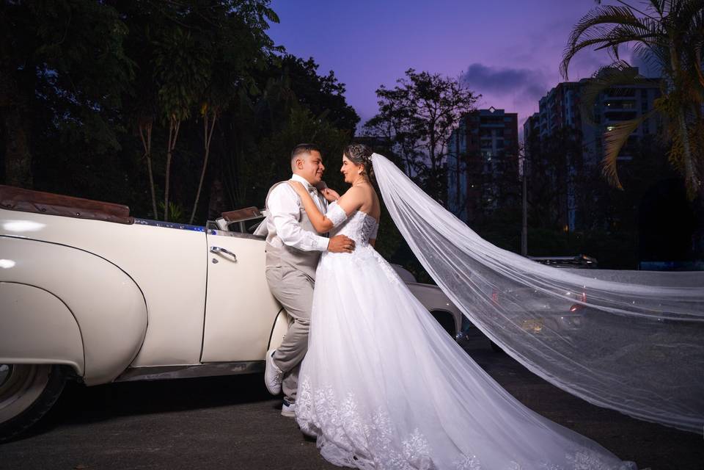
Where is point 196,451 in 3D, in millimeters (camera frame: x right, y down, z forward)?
(-938, 1300, 3297)

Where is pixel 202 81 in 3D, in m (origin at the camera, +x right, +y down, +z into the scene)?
(-2.65, -2.73, 9.73)

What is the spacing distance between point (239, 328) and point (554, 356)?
217 cm

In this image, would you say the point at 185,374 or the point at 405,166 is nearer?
the point at 185,374

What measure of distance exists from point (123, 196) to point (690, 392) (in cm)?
1385

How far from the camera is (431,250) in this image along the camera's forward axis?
3.81 metres

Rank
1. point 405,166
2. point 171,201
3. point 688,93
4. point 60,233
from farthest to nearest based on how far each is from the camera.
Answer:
point 405,166, point 171,201, point 688,93, point 60,233

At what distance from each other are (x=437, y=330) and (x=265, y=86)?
2557 cm

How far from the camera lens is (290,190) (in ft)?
13.2

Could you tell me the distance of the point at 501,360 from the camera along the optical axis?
717 centimetres

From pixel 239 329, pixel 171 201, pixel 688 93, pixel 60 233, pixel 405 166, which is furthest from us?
pixel 405 166

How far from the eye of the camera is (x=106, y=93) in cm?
912

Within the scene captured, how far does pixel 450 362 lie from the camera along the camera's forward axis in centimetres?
352

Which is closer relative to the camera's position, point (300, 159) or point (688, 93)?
point (300, 159)

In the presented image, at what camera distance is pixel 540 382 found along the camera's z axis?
18.2ft

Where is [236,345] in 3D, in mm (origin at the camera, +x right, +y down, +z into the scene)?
(-843, 806, 4000)

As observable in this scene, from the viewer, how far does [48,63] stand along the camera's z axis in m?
8.12

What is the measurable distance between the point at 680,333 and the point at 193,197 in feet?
66.9

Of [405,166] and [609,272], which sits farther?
[405,166]

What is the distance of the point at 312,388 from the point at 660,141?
35.4 feet

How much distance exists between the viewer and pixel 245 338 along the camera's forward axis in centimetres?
404

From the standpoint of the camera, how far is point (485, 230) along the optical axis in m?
37.3

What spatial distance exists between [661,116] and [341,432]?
429 inches
